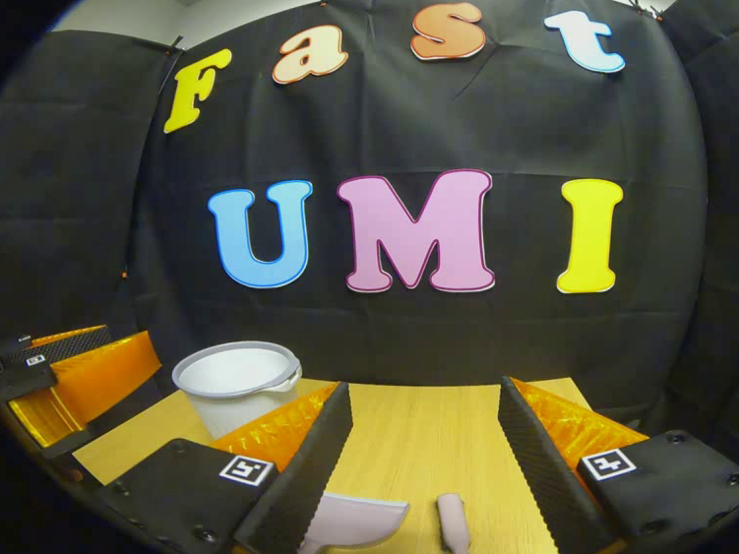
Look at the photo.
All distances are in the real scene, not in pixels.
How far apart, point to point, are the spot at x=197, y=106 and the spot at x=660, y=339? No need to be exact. ~1.11 metres
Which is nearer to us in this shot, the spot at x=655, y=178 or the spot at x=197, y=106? the spot at x=655, y=178
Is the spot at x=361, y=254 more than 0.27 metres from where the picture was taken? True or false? true
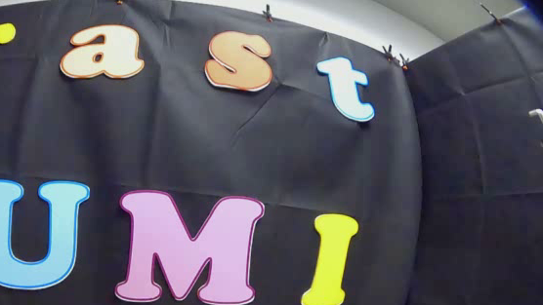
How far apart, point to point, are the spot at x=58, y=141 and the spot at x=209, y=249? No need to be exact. ~0.42 metres
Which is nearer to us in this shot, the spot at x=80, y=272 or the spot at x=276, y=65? the spot at x=80, y=272
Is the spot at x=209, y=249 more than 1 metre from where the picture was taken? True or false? false
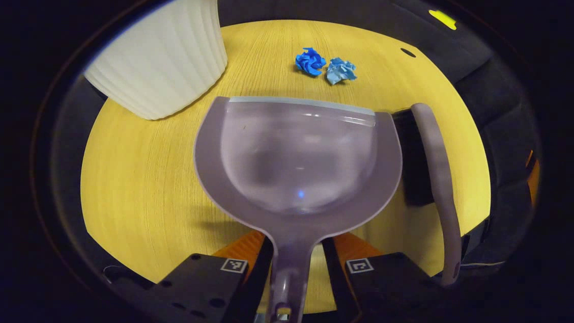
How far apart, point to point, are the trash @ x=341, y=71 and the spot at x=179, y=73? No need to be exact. ~0.20 metres
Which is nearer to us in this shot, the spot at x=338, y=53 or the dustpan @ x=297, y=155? the dustpan @ x=297, y=155
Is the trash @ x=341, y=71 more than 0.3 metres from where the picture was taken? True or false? false
